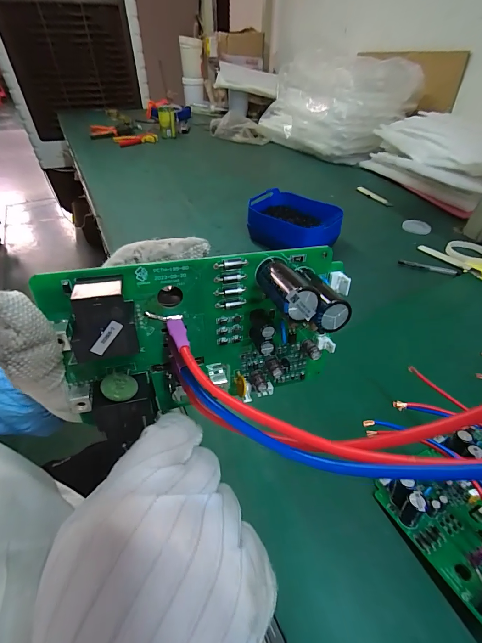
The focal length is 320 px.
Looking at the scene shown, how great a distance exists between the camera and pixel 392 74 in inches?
43.43

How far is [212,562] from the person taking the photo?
110 millimetres

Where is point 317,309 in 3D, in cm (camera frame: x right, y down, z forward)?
(3.4, -0.5, 13.9)

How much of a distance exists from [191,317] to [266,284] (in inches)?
1.70

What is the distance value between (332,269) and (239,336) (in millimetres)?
64

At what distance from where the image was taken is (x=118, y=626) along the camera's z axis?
3.89 inches

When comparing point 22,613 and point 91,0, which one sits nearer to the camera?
point 22,613

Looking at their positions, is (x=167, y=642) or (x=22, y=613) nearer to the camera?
(x=167, y=642)

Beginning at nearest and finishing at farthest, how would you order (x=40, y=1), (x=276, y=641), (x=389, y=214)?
(x=276, y=641) → (x=389, y=214) → (x=40, y=1)

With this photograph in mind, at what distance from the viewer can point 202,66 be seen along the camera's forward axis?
1.658 metres

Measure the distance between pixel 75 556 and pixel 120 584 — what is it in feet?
0.063

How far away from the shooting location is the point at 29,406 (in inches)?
8.99

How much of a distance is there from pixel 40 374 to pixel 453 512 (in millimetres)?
400

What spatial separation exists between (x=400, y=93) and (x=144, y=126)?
3.582ft

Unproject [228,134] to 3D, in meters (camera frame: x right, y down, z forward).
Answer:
(-0.055, -0.809, 1.365)

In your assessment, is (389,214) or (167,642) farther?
(389,214)

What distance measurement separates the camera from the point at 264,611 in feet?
0.380

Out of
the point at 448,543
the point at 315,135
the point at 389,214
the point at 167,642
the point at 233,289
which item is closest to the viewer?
the point at 167,642

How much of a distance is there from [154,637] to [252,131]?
1.522 m

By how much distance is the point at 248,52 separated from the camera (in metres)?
1.883

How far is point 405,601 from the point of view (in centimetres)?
28.3

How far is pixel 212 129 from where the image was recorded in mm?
1414

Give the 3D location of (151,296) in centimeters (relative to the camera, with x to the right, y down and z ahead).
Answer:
(-4.4, -1.2, 15.4)
